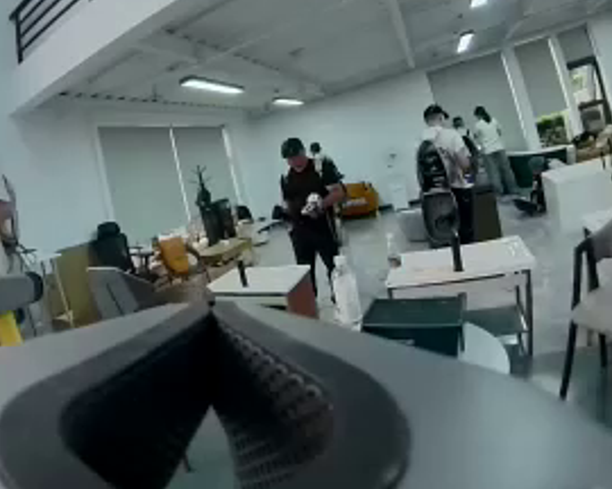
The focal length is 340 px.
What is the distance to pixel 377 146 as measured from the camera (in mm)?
5856

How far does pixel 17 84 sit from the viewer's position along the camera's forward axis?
2512 millimetres

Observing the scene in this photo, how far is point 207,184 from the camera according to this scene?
5627 mm

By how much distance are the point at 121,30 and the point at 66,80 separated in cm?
94.2

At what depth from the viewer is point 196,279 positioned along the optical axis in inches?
186.16

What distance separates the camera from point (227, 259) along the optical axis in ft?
17.034

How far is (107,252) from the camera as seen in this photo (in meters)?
4.016

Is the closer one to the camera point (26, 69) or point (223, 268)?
point (26, 69)

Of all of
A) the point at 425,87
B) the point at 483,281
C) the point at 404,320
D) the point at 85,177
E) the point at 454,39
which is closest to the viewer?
the point at 404,320

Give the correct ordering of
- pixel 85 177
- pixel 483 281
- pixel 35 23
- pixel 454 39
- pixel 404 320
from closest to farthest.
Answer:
pixel 404 320, pixel 483 281, pixel 35 23, pixel 85 177, pixel 454 39

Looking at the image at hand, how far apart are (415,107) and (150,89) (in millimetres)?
4316

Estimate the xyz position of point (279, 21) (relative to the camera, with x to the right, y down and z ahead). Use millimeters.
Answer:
(-181, -2235, 2991)

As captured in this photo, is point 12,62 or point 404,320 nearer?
point 404,320

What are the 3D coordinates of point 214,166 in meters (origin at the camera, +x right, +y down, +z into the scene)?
(-1.582, -1.327, 5.729)

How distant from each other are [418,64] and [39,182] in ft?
19.519

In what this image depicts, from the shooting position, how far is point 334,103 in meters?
5.744

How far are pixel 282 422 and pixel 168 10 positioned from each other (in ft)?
8.015

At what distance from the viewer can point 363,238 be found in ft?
16.977

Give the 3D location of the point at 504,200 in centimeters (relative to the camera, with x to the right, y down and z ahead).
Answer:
(324.0, -56.0, 549.2)

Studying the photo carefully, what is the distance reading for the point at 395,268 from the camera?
182.2 centimetres

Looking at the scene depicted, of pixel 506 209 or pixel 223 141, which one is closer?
pixel 506 209

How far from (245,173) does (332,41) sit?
2723mm

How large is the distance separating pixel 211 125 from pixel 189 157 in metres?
0.760
